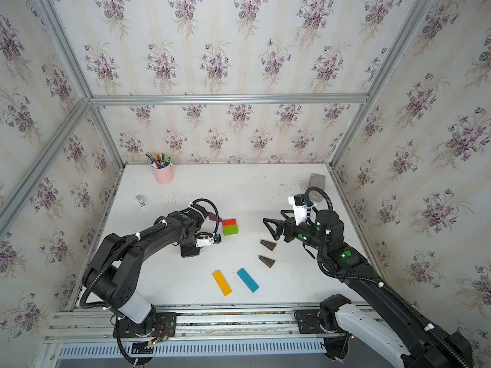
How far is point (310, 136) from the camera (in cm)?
115.8
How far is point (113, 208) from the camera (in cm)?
104.5
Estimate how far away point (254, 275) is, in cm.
85.9
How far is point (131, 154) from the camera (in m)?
1.20
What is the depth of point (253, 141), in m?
1.17
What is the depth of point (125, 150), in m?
1.18
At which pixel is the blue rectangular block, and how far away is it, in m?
(250, 284), 0.827 m
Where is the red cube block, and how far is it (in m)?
(227, 222), 0.971 m
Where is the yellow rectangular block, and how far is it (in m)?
(221, 281), 0.837 m
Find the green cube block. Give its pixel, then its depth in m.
(228, 230), 0.954 m
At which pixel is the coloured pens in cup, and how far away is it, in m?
(160, 161), 1.072 m
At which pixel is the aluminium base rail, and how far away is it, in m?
(197, 320), 0.754 m
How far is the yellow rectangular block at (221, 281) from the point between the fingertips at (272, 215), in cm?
31.6
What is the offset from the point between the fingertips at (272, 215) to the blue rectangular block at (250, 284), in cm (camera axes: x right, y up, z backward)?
-6.6, -26.1, -6.3
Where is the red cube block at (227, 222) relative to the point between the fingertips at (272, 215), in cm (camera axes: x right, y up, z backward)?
-14.8, -5.8, -20.8
